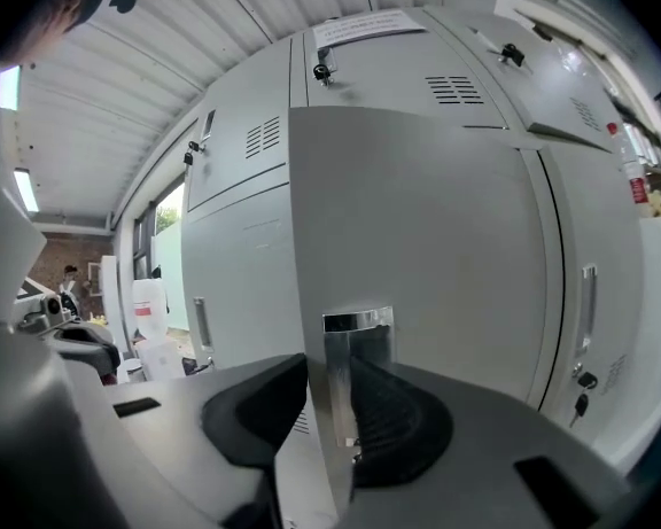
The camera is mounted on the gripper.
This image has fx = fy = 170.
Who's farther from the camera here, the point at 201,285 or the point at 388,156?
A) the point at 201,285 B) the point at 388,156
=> A
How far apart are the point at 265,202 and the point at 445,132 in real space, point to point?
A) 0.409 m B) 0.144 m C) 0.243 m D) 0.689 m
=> C
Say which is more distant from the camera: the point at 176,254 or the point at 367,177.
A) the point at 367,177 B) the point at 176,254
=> B
